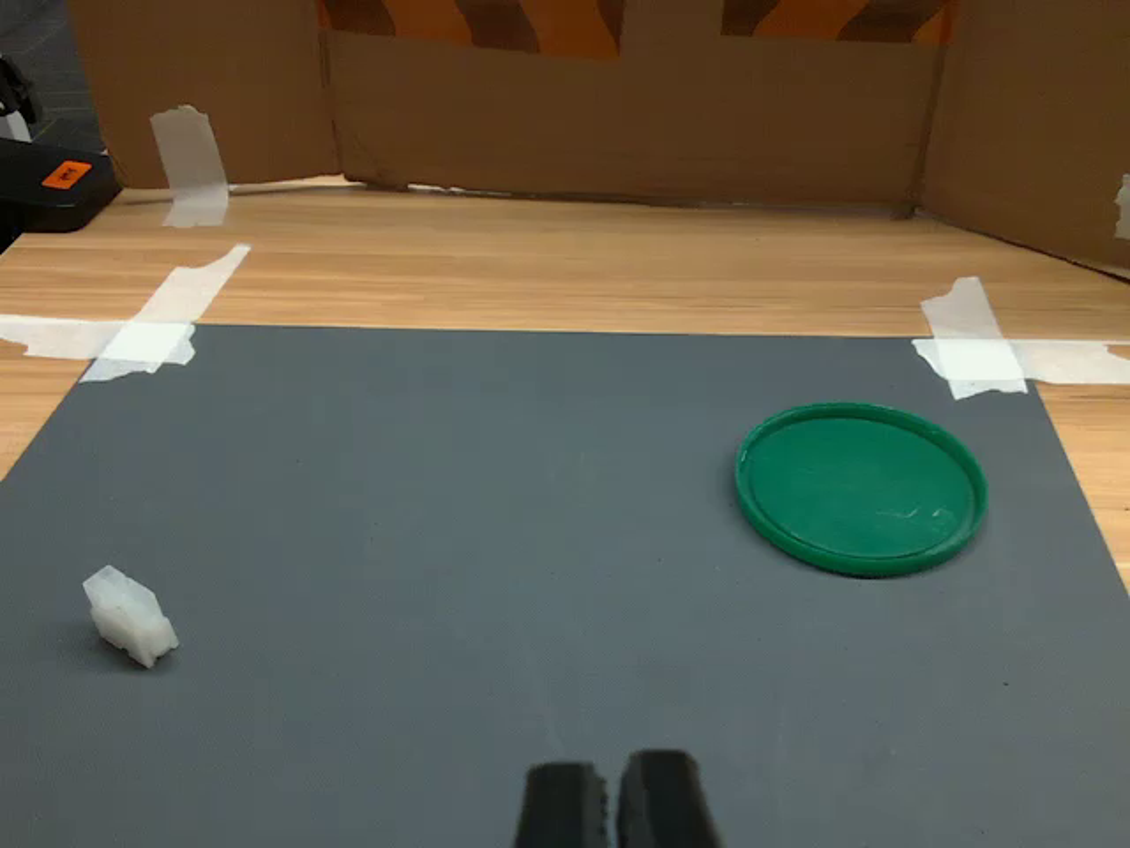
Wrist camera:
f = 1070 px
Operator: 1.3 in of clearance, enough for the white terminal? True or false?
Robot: True.
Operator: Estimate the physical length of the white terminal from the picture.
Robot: 1.3 in.
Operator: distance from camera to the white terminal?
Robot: 12.8 in.
